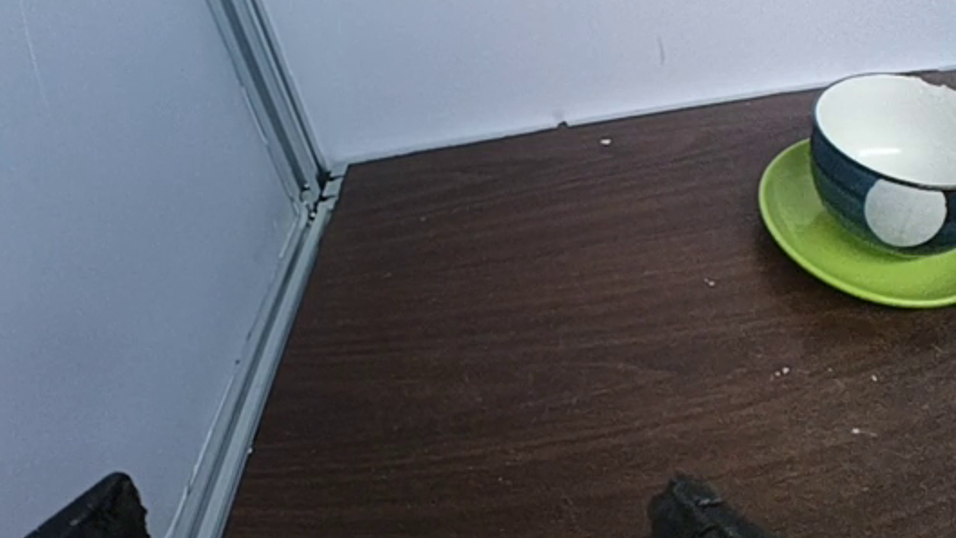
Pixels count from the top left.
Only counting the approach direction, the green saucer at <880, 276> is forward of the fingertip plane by 14 cm.
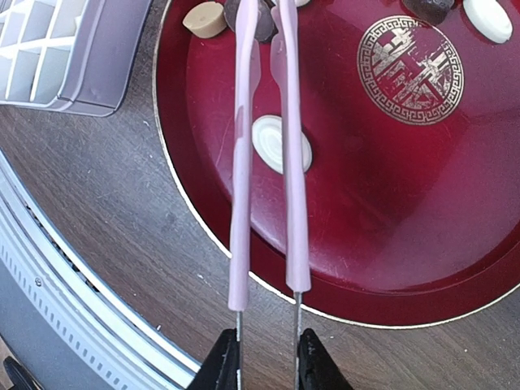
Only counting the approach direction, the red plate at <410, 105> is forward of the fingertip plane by 8 cm.
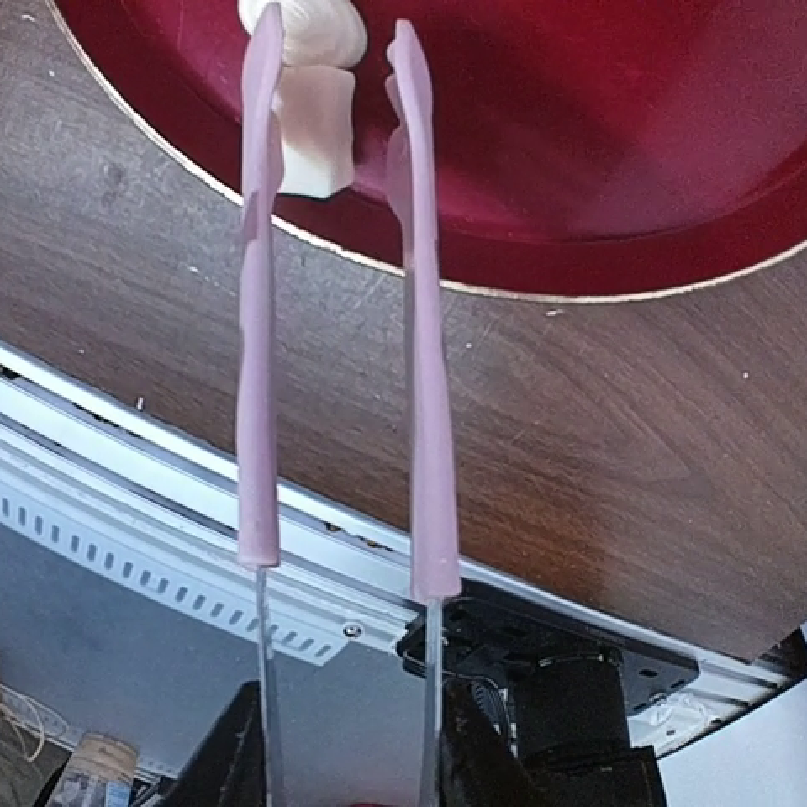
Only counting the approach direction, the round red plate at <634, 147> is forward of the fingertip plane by 10 cm.
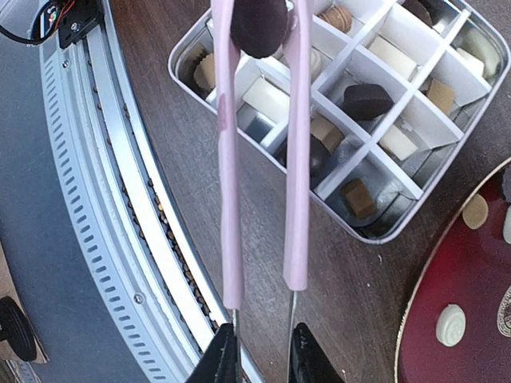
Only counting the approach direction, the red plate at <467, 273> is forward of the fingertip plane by 7 cm.
